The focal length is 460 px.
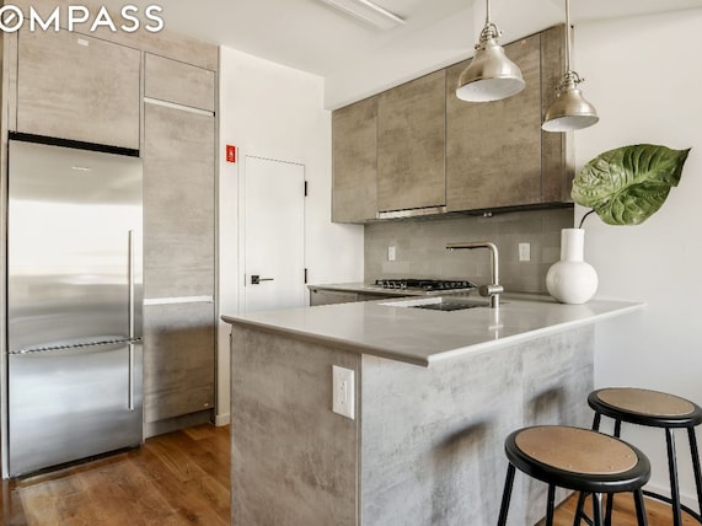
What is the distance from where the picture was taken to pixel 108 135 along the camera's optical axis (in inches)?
111

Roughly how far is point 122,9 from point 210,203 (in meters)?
1.28

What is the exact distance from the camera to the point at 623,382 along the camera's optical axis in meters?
2.33

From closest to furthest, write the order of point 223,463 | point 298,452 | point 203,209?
point 298,452 → point 223,463 → point 203,209

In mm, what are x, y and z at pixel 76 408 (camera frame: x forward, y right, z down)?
(2616, -1555, 826)

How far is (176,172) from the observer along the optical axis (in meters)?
3.08

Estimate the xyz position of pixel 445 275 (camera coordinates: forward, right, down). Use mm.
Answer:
(3526, 729, 99)

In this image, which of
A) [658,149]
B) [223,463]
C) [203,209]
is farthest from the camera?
[203,209]

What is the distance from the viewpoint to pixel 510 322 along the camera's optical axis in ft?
5.29

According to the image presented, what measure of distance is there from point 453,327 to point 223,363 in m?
2.27

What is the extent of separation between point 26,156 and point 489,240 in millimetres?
2835

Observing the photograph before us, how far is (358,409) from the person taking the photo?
1299 mm

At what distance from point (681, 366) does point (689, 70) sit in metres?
1.39

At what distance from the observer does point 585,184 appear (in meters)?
2.20

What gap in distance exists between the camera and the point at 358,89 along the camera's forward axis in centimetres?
362

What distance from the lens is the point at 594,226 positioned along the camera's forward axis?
2.41 metres

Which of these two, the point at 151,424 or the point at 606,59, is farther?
the point at 151,424

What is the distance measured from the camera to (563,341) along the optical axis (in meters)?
2.16

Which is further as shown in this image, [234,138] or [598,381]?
[234,138]

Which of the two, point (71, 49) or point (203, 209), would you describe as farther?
point (203, 209)

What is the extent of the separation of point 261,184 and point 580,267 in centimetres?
231

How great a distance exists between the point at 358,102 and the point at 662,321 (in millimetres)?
2652

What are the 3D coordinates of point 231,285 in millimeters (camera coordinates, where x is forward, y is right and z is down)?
(3346, -867, 165)
